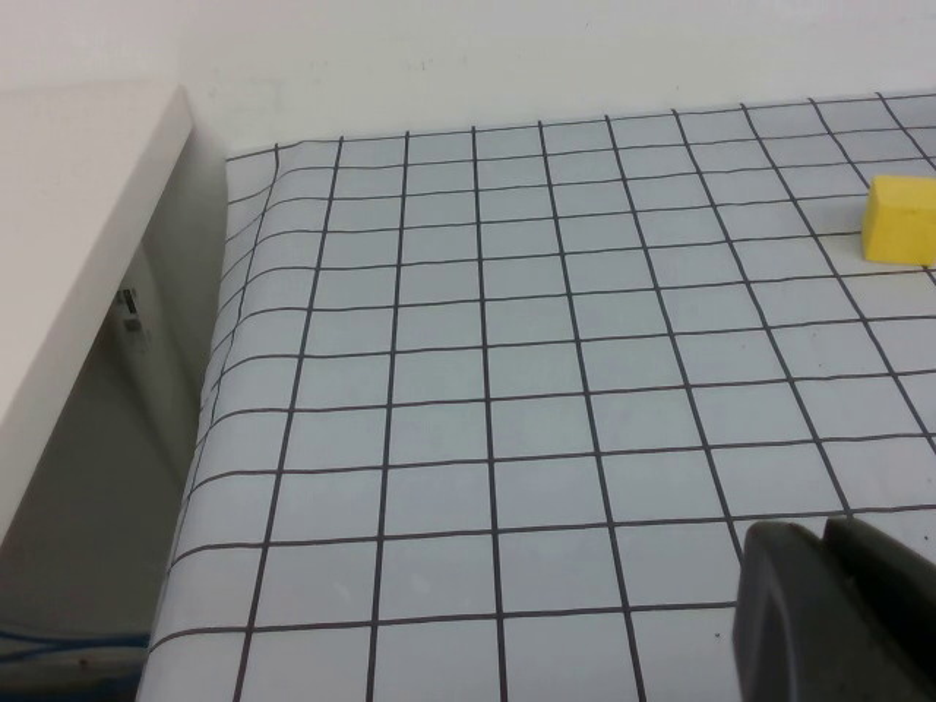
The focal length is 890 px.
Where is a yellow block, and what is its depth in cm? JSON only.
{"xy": [897, 218], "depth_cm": 52.5}
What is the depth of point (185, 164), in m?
0.709
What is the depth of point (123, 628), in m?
1.011
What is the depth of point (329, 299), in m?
0.539
